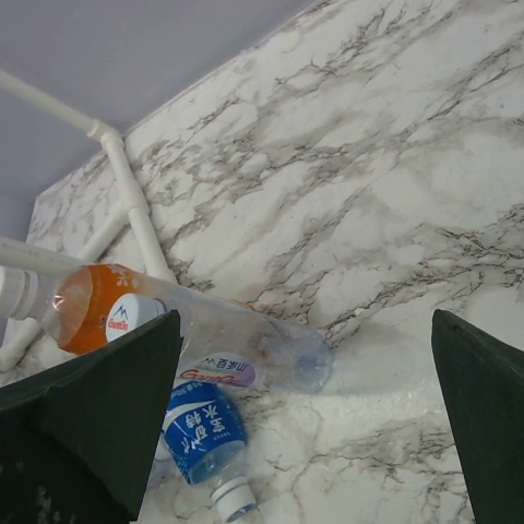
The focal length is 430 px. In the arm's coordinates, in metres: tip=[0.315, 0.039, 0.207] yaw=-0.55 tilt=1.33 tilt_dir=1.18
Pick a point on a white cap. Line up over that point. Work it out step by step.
White cap: pixel (10, 288)
Going straight down, the gripper lands at: (472, 382)
Error right in the picture ≈ -0.190 m
Error up in the picture ≈ 0.046 m
Picture right, in the arm's axes = (cos(yaw), sin(yaw)) = (cos(-0.55), sin(-0.55)) = (0.853, -0.523)
Picture up, in the arm's axes = (-sin(yaw), cos(yaw)) = (0.523, 0.853)
Move = error right × picture right + error up × picture up = -0.190 × (0.853, -0.523) + 0.046 × (0.523, 0.853) = (-0.138, 0.139) m
Goal = tip + move = (0.315, 0.039) + (-0.138, 0.139) = (0.177, 0.178) m
Length of the move = √((-0.138)² + 0.139²) = 0.196 m
Lined up before the move (within 0.02 m)? 0.196 ≥ 0.02, so no
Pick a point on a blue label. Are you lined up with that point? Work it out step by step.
Blue label: pixel (202, 420)
Going straight down, the gripper lands at: (472, 382)
Error right in the picture ≈ -0.221 m
Error up in the picture ≈ -0.017 m
Picture right, in the arm's axes = (cos(yaw), sin(yaw)) = (cos(-0.55), sin(-0.55)) = (0.853, -0.523)
Picture up, in the arm's axes = (-sin(yaw), cos(yaw)) = (0.523, 0.853)
Move = error right × picture right + error up × picture up = -0.221 × (0.853, -0.523) + (-0.017) × (0.523, 0.853) = (-0.197, 0.101) m
Goal = tip + move = (0.315, 0.039) + (-0.197, 0.101) = (0.118, 0.140) m
Length of the move = √((-0.197)² + 0.101²) = 0.221 m
Lined up (within 0.02 m)? 0.221 ≥ 0.02, so no
